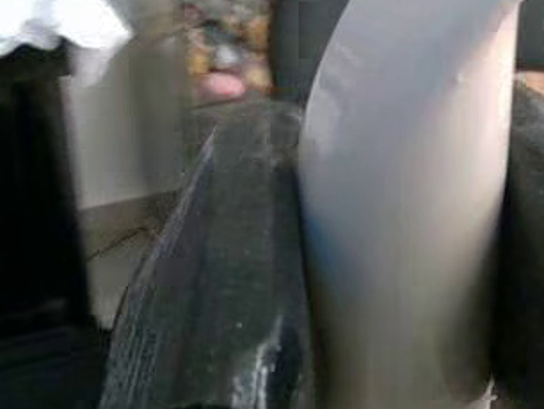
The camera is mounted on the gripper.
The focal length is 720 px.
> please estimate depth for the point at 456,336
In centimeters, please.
7.2
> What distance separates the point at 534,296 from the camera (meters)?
0.065
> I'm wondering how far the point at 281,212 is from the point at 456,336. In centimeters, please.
2.1
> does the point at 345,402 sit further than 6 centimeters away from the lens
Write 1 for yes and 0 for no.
1
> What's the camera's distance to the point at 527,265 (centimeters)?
6.6
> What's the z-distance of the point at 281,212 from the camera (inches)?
2.7
